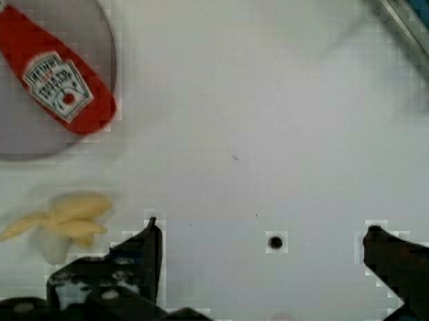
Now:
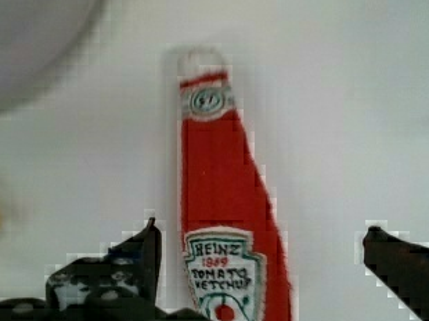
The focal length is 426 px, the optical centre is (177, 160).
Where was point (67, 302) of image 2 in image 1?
on the gripper
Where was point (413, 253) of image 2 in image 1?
on the gripper
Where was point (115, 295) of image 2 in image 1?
on the gripper
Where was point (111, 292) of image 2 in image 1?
on the gripper
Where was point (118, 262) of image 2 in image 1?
on the gripper
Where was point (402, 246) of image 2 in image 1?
on the gripper
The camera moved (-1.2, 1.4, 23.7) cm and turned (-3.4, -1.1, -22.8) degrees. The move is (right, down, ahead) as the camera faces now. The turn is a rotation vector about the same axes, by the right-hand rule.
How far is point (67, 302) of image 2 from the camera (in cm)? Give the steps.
Match in image 1: it moves with the camera, so can't triangulate
Depth by eye ≈ 10.4 cm
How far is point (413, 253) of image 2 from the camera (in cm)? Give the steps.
Match in image 1: it moves with the camera, so can't triangulate
Depth by eye ≈ 14.1 cm
